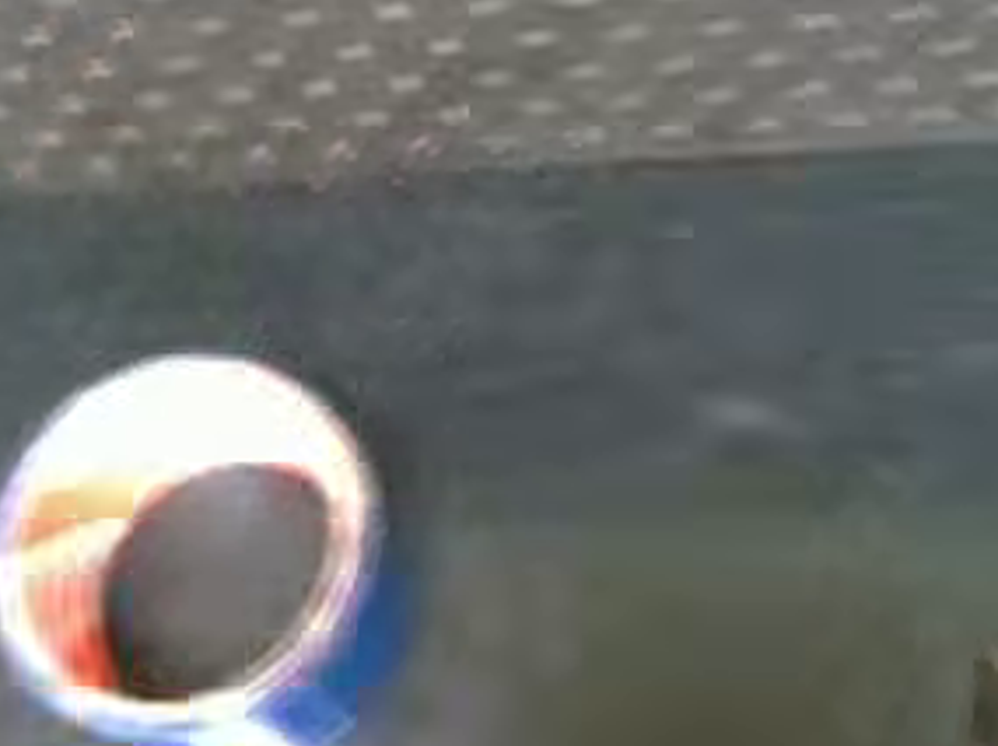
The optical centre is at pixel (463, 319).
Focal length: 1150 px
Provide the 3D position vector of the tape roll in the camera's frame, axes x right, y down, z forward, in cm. [-6.9, 2.5, 29.4]
